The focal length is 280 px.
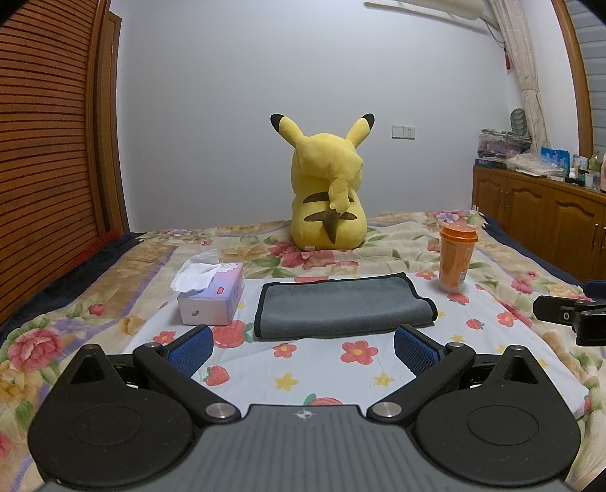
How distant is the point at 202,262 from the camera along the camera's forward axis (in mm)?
534

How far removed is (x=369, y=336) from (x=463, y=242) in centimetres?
26.5

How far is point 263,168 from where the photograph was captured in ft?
5.65

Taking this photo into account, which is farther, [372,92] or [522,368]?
[372,92]

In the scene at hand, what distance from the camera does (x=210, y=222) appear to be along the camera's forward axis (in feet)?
6.01

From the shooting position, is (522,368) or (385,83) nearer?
(522,368)

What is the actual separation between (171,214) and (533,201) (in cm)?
231.0

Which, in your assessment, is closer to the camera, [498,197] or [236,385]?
[236,385]

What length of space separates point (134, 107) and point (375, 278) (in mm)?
1952

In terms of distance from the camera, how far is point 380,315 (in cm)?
43.6

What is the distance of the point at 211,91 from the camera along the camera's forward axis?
59.11 inches

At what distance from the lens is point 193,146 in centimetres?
163.1

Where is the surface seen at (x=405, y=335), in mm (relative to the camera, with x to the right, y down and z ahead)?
(48, 36, 128)

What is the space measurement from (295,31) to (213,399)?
2021mm

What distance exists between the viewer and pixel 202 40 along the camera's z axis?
4.409 ft

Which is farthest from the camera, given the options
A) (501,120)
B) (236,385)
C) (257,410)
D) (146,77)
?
(501,120)

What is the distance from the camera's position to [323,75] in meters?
1.51

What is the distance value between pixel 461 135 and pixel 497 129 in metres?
0.37

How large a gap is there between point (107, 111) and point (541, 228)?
2.77m

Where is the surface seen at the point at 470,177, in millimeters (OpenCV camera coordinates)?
(1232, -636, 1790)

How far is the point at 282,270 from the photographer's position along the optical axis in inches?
28.64

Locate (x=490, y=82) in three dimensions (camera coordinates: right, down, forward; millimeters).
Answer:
(1414, -1384, 1488)

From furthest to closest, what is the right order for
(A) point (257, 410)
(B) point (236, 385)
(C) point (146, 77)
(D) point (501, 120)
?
1. (D) point (501, 120)
2. (C) point (146, 77)
3. (B) point (236, 385)
4. (A) point (257, 410)
